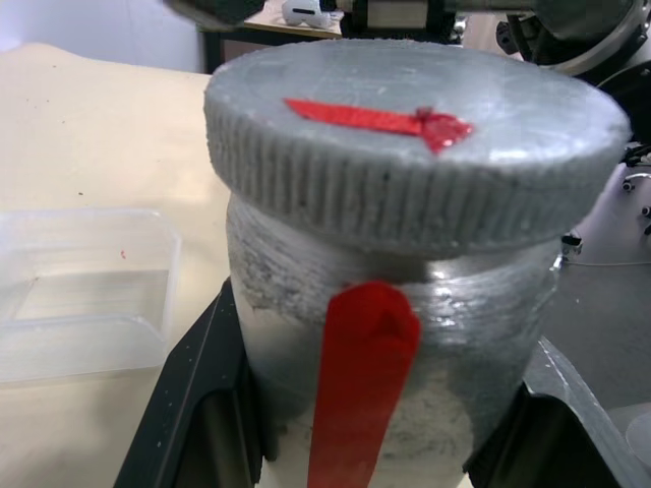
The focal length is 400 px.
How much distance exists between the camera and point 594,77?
0.238 metres

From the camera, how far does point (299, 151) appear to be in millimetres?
49

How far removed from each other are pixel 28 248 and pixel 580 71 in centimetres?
38.8

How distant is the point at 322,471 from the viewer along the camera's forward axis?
6.3 cm

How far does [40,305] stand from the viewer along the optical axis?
0.816 ft

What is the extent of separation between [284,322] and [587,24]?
0.855 ft

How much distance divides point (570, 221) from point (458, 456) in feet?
0.131

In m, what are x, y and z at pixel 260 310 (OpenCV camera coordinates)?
(-0.009, 0.009, 0.057)

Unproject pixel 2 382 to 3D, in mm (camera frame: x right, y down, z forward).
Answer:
(-168, 72, 206)

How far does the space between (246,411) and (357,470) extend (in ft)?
0.064

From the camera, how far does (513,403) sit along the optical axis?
0.061m

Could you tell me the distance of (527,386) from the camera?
2.37 inches

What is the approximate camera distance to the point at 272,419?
0.064 m

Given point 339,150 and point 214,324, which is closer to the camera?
point 339,150

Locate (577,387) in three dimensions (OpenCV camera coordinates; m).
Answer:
(0.039, 0.022, 0.061)

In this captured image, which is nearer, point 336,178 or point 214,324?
point 336,178

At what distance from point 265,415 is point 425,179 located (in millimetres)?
45

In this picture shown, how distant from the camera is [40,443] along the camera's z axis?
183 millimetres

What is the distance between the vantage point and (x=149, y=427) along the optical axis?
55 mm

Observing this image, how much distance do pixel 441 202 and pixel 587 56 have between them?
0.253 meters

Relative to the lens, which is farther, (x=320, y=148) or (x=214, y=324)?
(x=214, y=324)
